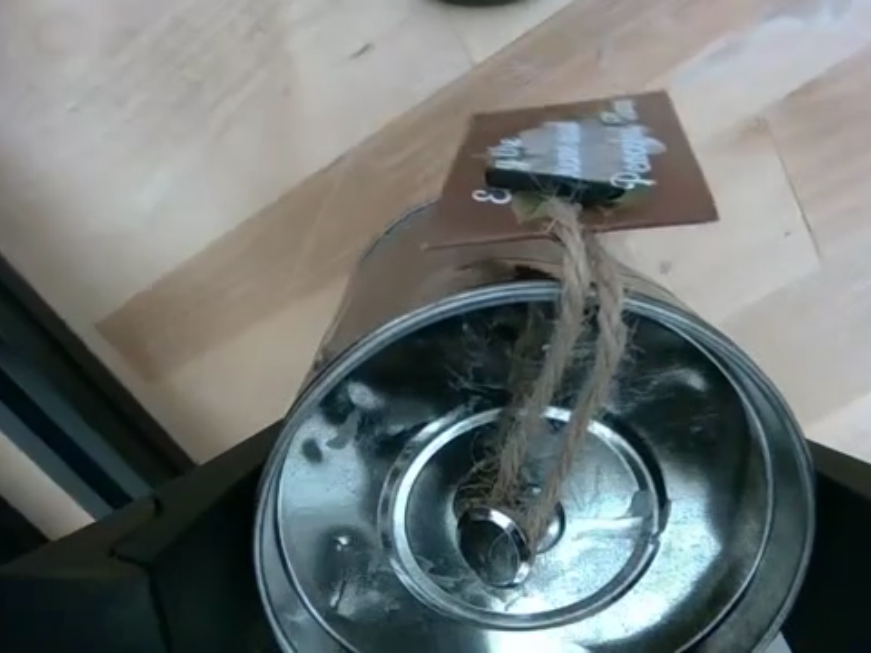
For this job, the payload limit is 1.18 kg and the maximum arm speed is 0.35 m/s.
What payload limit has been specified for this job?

1.18 kg

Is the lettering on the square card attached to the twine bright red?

No, it is whitish.

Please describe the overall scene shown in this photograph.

A shiny metal container lies between dark gripper parts at the bottom of the view, above a light wooden surface. Twine runs from the metal end to a brown card with pale lettering. A dark, straight-edged object is visible at the left side.

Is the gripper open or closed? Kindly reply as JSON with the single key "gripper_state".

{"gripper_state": "open"}

